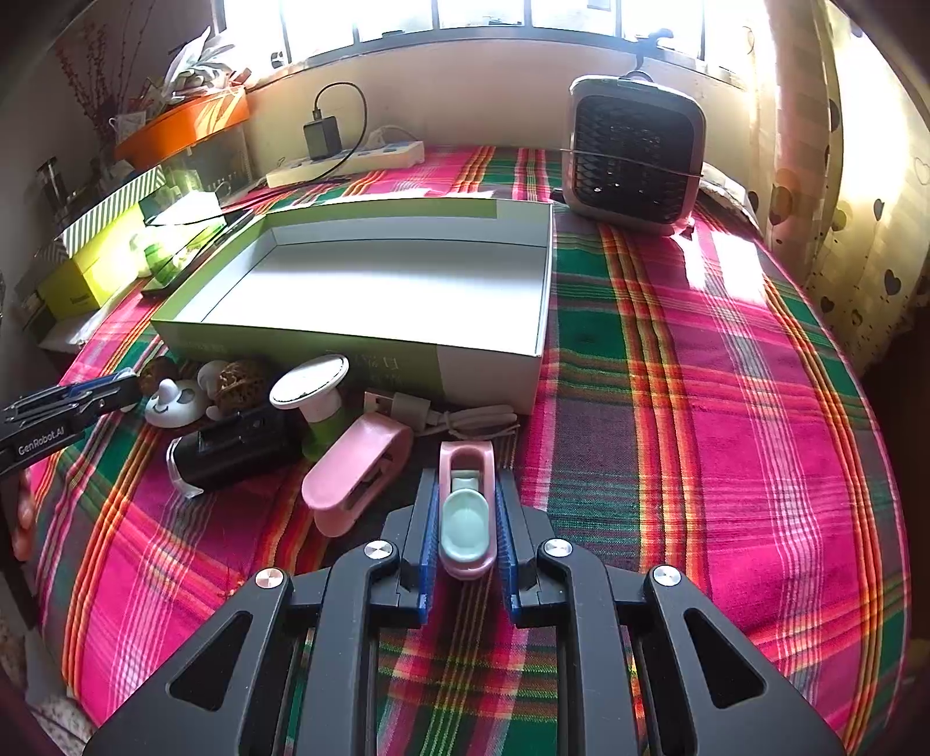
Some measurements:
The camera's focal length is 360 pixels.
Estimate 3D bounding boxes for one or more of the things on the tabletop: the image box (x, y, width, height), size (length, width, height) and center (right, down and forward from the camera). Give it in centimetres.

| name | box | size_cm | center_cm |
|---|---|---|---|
| pink plastic clip | [302, 413, 111, 124] | [4.6, 1.8, 2.4] | [-3.9, 3.5, 12.0] |

